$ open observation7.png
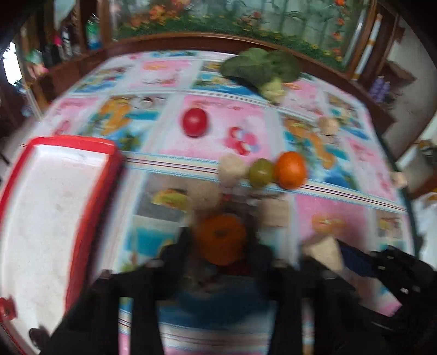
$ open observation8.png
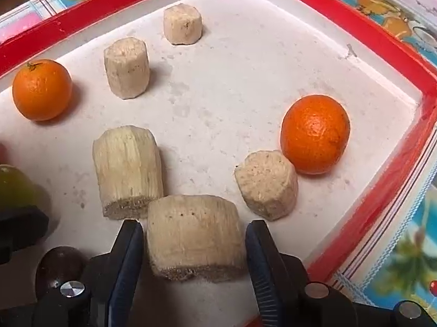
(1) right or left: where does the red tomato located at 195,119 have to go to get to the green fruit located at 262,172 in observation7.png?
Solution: Right
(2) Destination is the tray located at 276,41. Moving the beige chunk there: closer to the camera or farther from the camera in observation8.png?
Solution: Farther
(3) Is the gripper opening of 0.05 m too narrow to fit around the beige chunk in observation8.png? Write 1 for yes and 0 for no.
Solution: 0
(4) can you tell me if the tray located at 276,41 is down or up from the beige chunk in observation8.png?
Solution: Up
